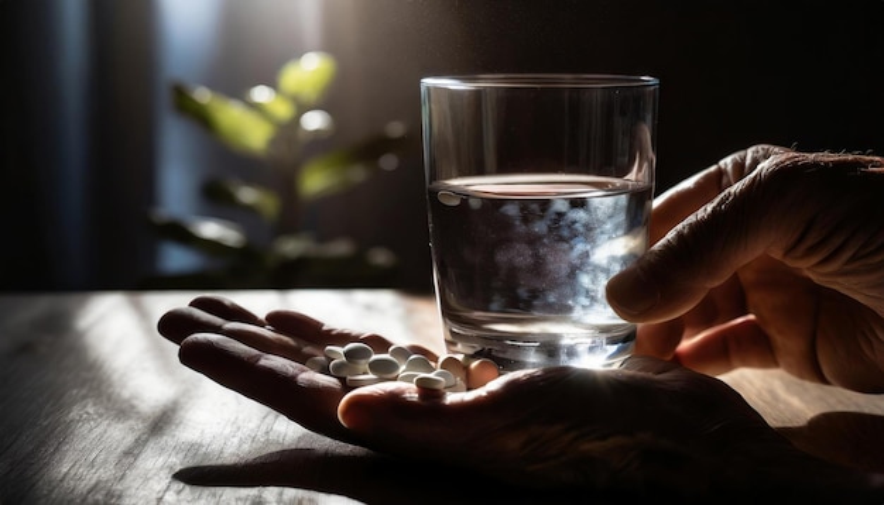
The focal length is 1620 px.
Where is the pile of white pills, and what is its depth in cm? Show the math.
Pixel: (403, 368)
Edge pixels: (307, 360), (497, 375)
Size in pixels = √((497 − 307)² + (375 − 360)²) = 191 px
Real size ≈ 6.4 cm
Depth = focal length × real size / size in pixels = 1620 × 6.4 / 191 = 54.3 cm
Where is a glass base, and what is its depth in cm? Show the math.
Pixel: (545, 350)
Edge pixels: (446, 346), (631, 351)
Size in pixels = √((631 − 446)² + (351 − 346)²) = 185 px
Real size ≈ 6.3 cm
Depth = focal length × real size / size in pixels = 1620 × 6.3 / 185 = 55.2 cm
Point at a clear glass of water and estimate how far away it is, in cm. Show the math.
Pixel: (537, 210)
Edge pixels: (528, 366), (542, 75)
Size in pixels = √((542 − 528)² + (366 − 75)²) = 291 px
Real size ≈ 9.8 cm
Depth = focal length × real size / size in pixels = 1620 × 9.8 / 291 = 54.6 cm
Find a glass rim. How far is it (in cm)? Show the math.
Pixel: (540, 79)
Edge pixels: (421, 79), (658, 79)
Size in pixels = 658 − 421 = 237 px
Real size ≈ 8.3 cm
Depth = focal length × real size / size in pixels = 1620 × 8.3 / 237 = 56.7 cm
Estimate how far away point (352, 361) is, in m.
0.540
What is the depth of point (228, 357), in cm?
52.1
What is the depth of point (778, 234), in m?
0.536
